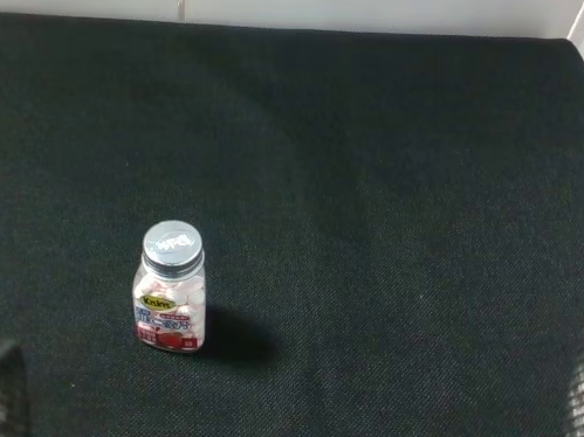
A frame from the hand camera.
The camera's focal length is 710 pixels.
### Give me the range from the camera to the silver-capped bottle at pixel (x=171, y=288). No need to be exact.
0.38 metres

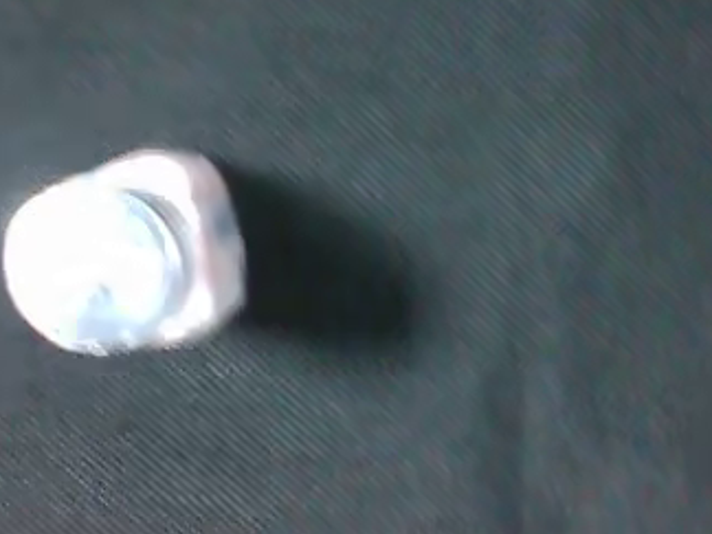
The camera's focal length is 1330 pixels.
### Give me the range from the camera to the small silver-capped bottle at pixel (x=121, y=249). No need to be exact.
0.25 metres

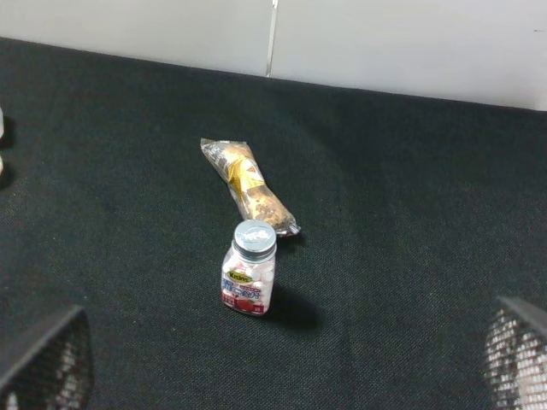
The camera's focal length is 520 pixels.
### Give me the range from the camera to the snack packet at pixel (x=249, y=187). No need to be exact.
0.47 metres

